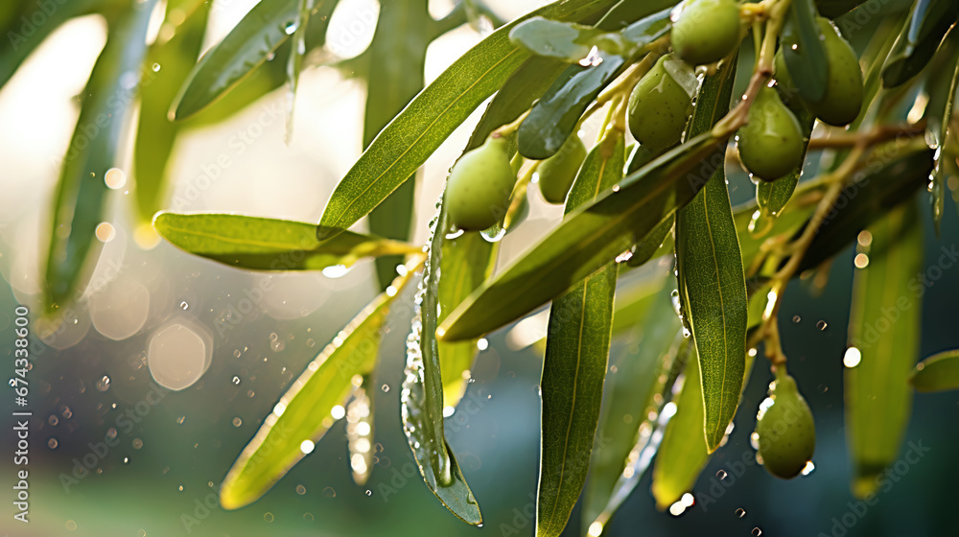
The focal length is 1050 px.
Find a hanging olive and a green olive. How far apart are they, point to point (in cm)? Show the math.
Hanging olive: at (785, 430), depth: about 23.0 cm
Green olive: at (839, 80), depth: about 16.9 cm
Offset in the image plane: about 6.7 cm
Depth offset = 23.0 - 16.9 = 6.1 cm
Straight-line distance = sqrt(offset in the image plane^2 + depth offset^2) = sqrt(6.7^2 + 6.1^2) = 9.1 cm
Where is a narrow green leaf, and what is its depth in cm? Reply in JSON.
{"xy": [432, 395], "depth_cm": 18.2}
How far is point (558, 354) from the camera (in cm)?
21.7
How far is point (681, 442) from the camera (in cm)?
34.3
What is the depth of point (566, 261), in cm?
16.2
